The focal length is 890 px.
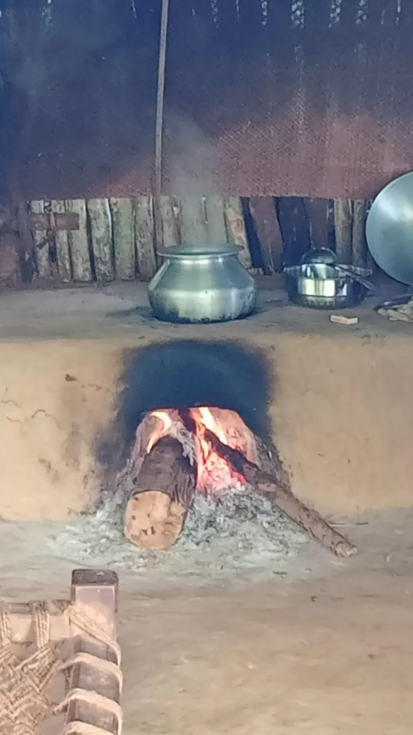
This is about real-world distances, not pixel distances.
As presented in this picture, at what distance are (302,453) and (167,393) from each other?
0.50 m

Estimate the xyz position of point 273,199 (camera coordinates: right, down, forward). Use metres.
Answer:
(0.29, -0.72, 3.84)

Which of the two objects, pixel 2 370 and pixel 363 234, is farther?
pixel 363 234

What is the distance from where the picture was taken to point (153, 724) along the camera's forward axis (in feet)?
6.44

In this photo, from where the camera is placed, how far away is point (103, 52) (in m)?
3.49

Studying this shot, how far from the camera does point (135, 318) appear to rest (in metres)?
3.22

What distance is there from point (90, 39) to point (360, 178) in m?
1.18

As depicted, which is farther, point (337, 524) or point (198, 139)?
point (198, 139)

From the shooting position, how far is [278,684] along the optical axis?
2.10 metres

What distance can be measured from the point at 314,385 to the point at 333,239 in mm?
1146

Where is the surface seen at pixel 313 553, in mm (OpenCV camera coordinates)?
(332, 577, 2766)

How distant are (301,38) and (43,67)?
3.31 feet

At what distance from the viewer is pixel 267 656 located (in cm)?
222

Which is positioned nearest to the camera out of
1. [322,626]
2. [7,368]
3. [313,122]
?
[322,626]

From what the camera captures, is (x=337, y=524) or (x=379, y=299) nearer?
(x=337, y=524)

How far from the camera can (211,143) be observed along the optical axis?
3.48m

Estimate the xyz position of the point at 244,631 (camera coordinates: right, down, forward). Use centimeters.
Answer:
(10, 69, 233)

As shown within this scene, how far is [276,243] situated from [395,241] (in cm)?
63

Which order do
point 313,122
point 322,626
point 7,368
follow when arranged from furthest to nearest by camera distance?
point 313,122 > point 7,368 > point 322,626

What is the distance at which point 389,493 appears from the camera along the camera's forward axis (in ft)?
9.87

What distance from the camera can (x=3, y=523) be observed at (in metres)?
3.00

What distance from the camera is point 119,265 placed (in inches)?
154

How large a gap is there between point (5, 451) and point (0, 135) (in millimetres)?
1358
